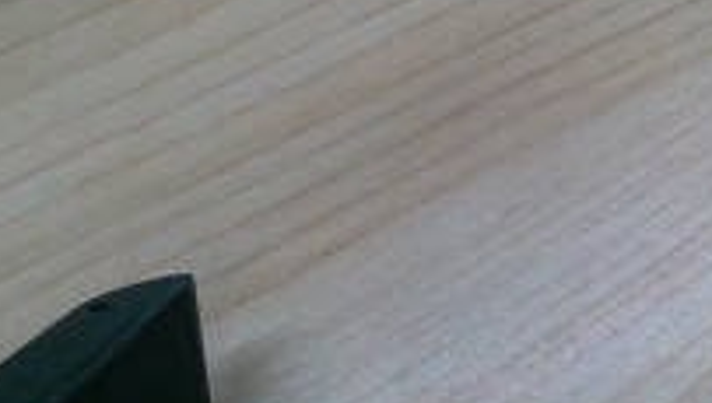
Operator: How far does point (345, 180) lie from the point of view of this shot? No need to be exact.
Robot: 4in
Operator: Length of the straight line joining point (685, 240) and point (345, 180)? No need to be exact.
Robot: 2in
Operator: Camera-to-point (643, 275) range? No need to be exact.
Robot: 4in
Operator: What's the distance from my viewpoint to point (184, 289)? No need to be exact.
Robot: 3in
Operator: At what distance from the camera does point (331, 229) appear? No need to be exact.
Robot: 4in
Operator: How far away from the viewer does point (685, 240) sit? No need to be exact.
Robot: 4in
Operator: What's the range from the camera to point (601, 313)? No need to be exact.
Robot: 3in
